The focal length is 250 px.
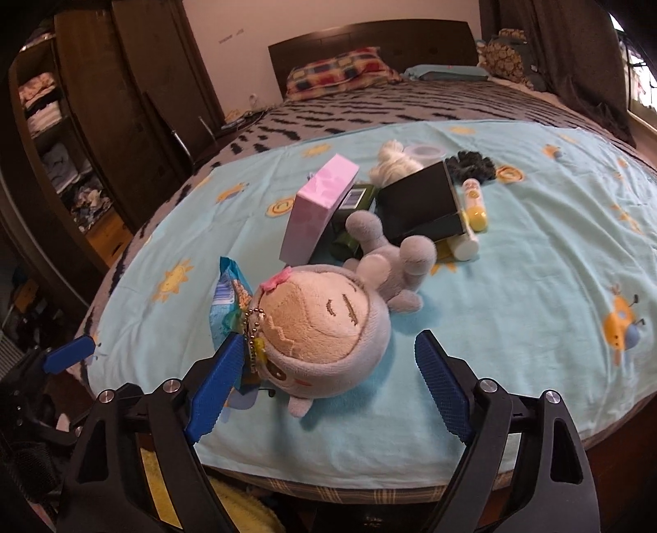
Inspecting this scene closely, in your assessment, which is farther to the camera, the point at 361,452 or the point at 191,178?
the point at 191,178

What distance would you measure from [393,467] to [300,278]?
0.118 metres

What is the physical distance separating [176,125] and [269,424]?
1600 millimetres

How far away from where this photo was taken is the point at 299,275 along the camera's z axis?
0.408 ft

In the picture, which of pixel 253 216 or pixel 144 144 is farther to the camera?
pixel 144 144

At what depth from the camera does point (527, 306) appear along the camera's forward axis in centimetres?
12.8

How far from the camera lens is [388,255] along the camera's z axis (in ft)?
0.481

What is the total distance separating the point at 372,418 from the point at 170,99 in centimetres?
177.8

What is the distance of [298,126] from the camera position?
0.722 metres

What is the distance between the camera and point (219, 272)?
0.245 m

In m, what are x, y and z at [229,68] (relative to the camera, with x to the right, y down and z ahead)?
(-0.753, -1.549, 1.376)

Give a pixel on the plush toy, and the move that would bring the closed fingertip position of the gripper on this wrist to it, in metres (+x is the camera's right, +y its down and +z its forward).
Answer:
[325, 324], offset (-0.002, -0.013, -0.020)

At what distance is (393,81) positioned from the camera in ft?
3.518

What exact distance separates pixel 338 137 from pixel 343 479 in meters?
0.546

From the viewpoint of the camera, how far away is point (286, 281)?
0.124 meters

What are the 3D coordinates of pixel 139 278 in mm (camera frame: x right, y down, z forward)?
(-271, 13, 292)

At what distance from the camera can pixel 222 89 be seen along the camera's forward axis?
1.501 meters

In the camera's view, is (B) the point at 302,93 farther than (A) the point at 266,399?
Yes
